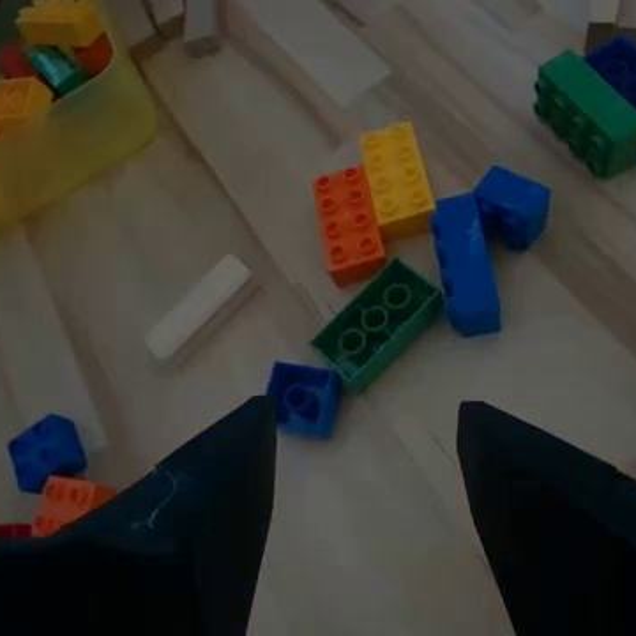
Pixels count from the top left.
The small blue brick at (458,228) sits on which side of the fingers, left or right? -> right
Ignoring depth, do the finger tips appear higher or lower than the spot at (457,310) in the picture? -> lower
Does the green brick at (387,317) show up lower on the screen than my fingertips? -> no
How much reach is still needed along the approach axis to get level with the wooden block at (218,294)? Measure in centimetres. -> 21.7 cm
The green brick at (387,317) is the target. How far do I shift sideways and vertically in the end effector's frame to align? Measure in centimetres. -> right 2.3 cm, down 4.3 cm
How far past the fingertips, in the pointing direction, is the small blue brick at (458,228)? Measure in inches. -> 7.2 in
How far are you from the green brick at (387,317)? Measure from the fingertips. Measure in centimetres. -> 18.0 cm
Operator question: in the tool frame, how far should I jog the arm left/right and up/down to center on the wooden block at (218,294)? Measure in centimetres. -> left 6.9 cm, down 4.6 cm
